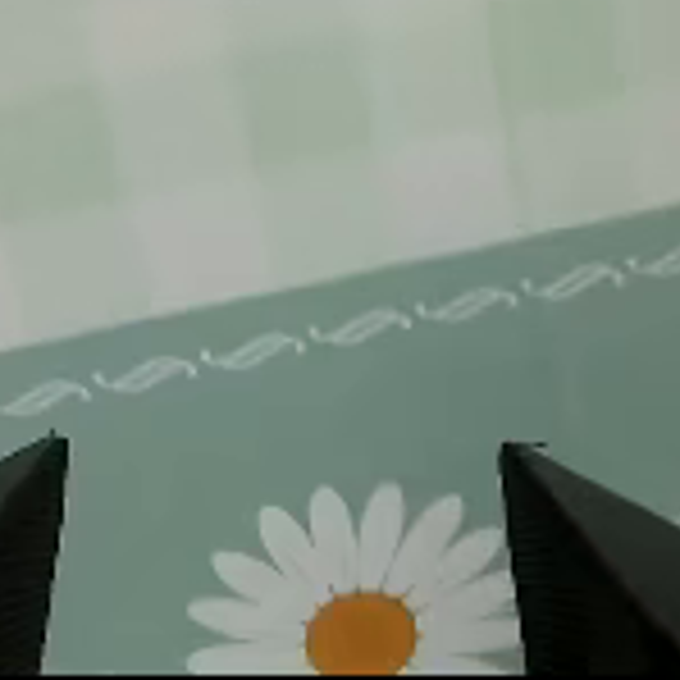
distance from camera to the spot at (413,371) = 35.2 centimetres
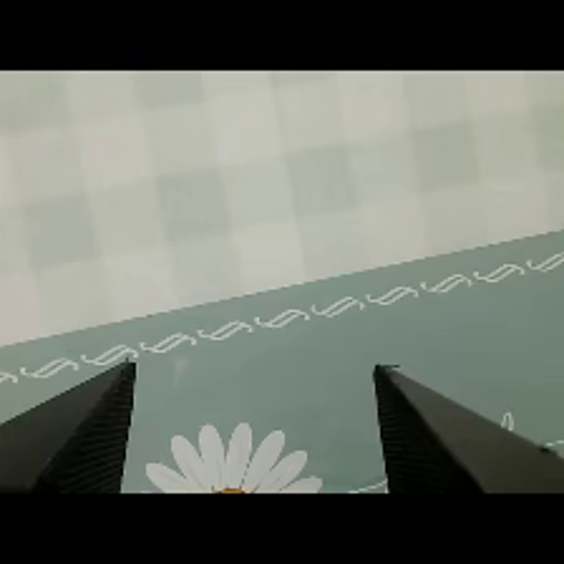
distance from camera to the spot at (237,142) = 35.4 centimetres
